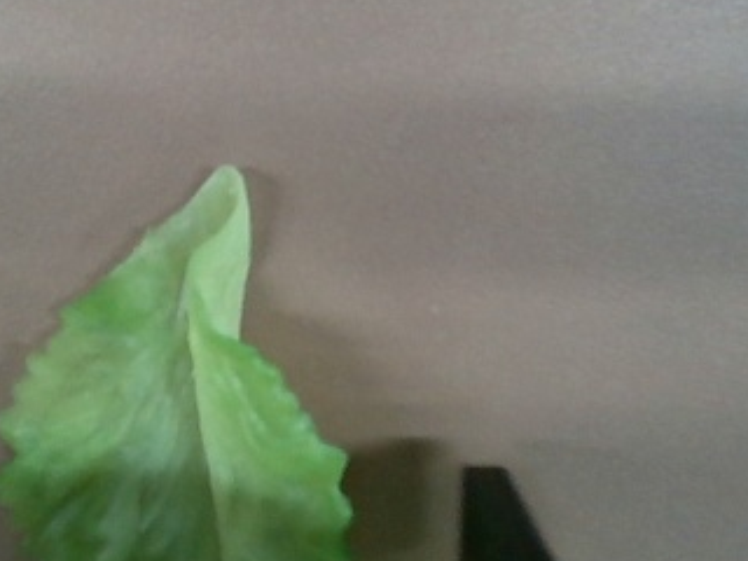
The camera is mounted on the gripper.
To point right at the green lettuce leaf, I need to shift 8mm to the left and 8mm up.
